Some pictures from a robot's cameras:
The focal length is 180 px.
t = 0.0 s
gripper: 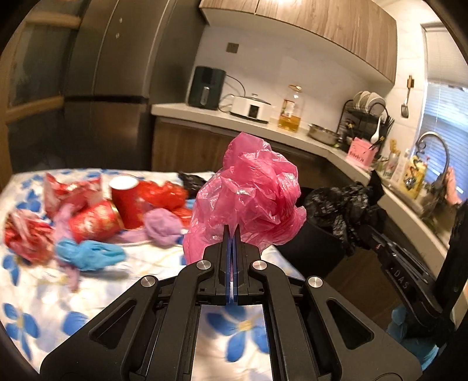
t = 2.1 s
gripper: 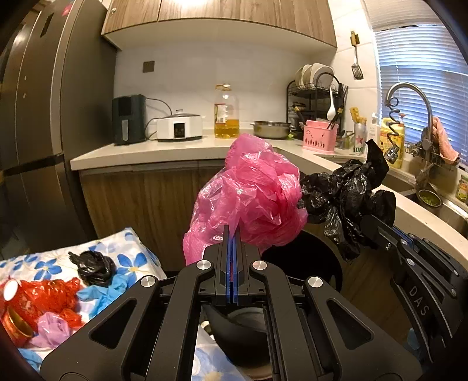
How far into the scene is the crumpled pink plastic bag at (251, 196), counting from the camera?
About 11.4 cm

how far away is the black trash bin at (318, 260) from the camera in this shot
About 27.8 cm

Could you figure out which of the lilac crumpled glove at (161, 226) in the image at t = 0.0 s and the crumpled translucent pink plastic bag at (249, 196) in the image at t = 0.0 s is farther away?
The lilac crumpled glove

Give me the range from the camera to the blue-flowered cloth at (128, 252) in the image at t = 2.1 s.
About 34.4 cm

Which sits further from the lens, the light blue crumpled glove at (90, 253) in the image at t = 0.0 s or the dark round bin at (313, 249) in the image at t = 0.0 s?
The dark round bin

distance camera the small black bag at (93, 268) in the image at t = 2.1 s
About 22.6 cm

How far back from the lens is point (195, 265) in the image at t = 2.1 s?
About 7.8 cm

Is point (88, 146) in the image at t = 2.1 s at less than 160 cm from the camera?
Yes

